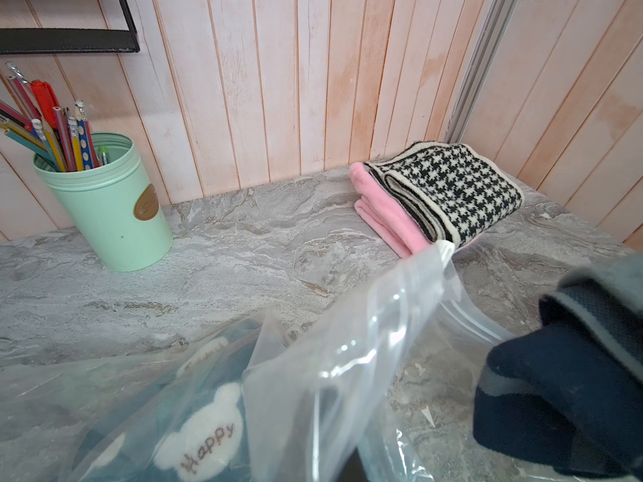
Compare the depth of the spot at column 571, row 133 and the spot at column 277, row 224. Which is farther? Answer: spot at column 571, row 133
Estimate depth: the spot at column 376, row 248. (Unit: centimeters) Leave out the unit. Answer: 45.8
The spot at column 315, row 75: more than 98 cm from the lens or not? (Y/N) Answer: N
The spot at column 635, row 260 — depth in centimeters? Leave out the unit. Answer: 8.3
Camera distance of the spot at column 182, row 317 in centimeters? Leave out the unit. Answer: 34.8
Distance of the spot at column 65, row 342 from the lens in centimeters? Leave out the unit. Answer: 32.0
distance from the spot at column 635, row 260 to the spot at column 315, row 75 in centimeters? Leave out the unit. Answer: 53.4
